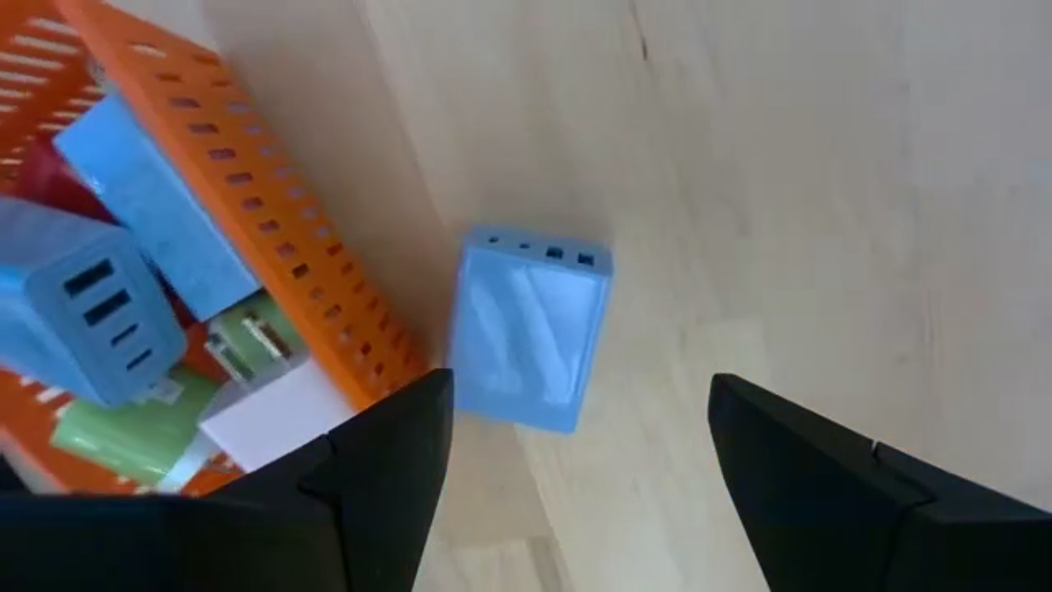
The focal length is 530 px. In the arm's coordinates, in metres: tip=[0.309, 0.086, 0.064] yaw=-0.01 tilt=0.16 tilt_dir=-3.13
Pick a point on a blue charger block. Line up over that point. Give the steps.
Blue charger block: pixel (535, 278)
Going straight down, the gripper lands at: (592, 311)
Error right in the picture ≈ -0.016 m
Error up in the picture ≈ 0.010 m
Picture right, in the arm's axes = (cos(yaw), sin(yaw)) = (cos(-0.01), sin(-0.01)) = (1.000, -0.010)
Picture up, in the arm's axes = (-sin(yaw), cos(yaw)) = (0.010, 1.000)
Move = error right * picture right + error up * picture up = -0.016 * (1.000, -0.010) + 0.010 * (0.010, 1.000) = (-0.016, 0.010) m
Target = tip + move = (0.309, 0.086) + (-0.016, 0.010) = (0.293, 0.096) m
Length of the move = sqrt((-0.016)^2 + 0.010^2) = 0.019 m
Lined up to begin with (within 0.02 m)? 0.019 < 0.02, so yes
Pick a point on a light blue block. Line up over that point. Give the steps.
Light blue block: pixel (92, 337)
Going straight down, the gripper lands at: (592, 311)
Error right in the picture ≈ -0.124 m
Error up in the picture ≈ 0.002 m
Picture right, in the arm's axes = (cos(yaw), sin(yaw)) = (cos(-0.01), sin(-0.01)) = (1.000, -0.010)
Picture up, in the arm's axes = (-sin(yaw), cos(yaw)) = (0.010, 1.000)
Move = error right * picture right + error up * picture up = -0.124 * (1.000, -0.010) + 0.002 * (0.010, 1.000) = (-0.124, 0.003) m
Target = tip + move = (0.309, 0.086) + (-0.124, 0.003) = (0.185, 0.089) m
Length of the move = sqrt((-0.124)^2 + 0.003^2) = 0.124 m
Lined up to begin with (within 0.02 m)? 0.124 >= 0.02, so no
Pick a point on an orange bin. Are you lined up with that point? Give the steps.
Orange bin: pixel (152, 71)
Going straight down, the gripper lands at: (592, 311)
Error right in the picture ≈ -0.102 m
Error up in the picture ≈ 0.065 m
Picture right, in the arm's axes = (cos(yaw), sin(yaw)) = (cos(-0.01), sin(-0.01)) = (1.000, -0.010)
Picture up, in the arm's axes = (-sin(yaw), cos(yaw)) = (0.010, 1.000)
Move = error right * picture right + error up * picture up = -0.102 * (1.000, -0.010) + 0.065 * (0.010, 1.000) = (-0.101, 0.066) m
Target = tip + move = (0.309, 0.086) + (-0.101, 0.066) = (0.208, 0.152) m
Length of the move = sqrt((-0.101)^2 + 0.066^2) = 0.121 m
Lined up (within 0.02 m)? 0.121 >= 0.02, so no
